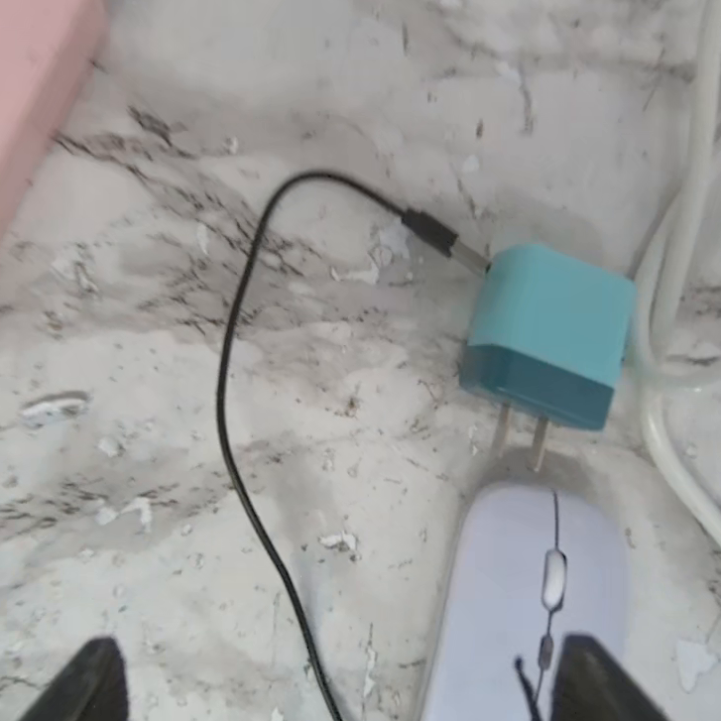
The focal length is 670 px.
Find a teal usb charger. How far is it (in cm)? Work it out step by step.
Location: (544, 352)
Edges: (525, 411), (575, 258)
Apparent size = sqrt((575 - 525)^2 + (411 - 258)^2) = 161 px
True size: about 4.4 cm
Depth = focal length * true size / apparent size = 670 * 4.4 / 161 = 18.3 cm
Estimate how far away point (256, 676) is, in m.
0.196
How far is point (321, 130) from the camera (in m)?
0.210
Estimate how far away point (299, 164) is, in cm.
20.8
